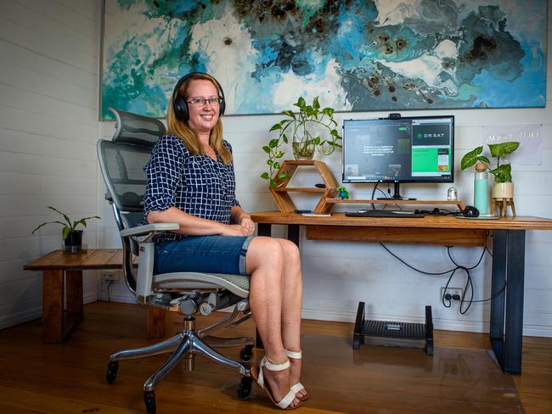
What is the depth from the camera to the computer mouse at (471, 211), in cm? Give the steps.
Opposite edges: (462, 212), (479, 212)
Physical size across the view ≈ 8.3 cm
Size in pixels = 479 - 462 = 17 px
Focal length ≈ 470 px
Distance from the camera = focal length · physical size / size in pixels = 470 · 8.3 / 17 = 229.5 cm
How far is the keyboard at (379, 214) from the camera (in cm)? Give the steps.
Opposite edges: (344, 213), (423, 213)
Physical size across the view ≈ 39.2 cm
Size in pixels = 423 - 344 = 79 px
Distance from the camera = focal length · physical size / size in pixels = 470 · 39.2 / 79 = 233.2 cm
